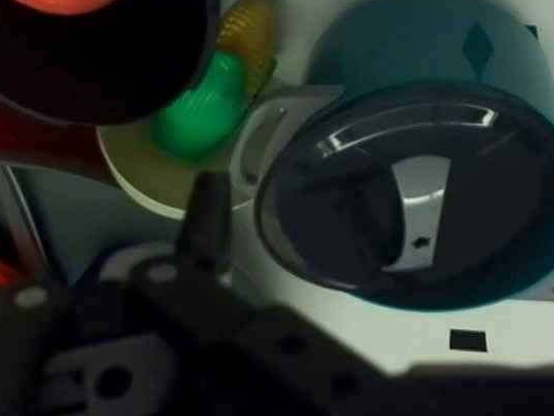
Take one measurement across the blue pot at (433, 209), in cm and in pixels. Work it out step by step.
Physical span ≈ 12.6 cm
Edges: (340, 18), (480, 304)
Span in pixels = √((480 − 340)² + (304 − 18)²) = 318 px
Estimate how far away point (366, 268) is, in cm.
28.7
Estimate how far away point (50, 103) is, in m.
0.277
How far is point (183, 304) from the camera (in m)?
0.108
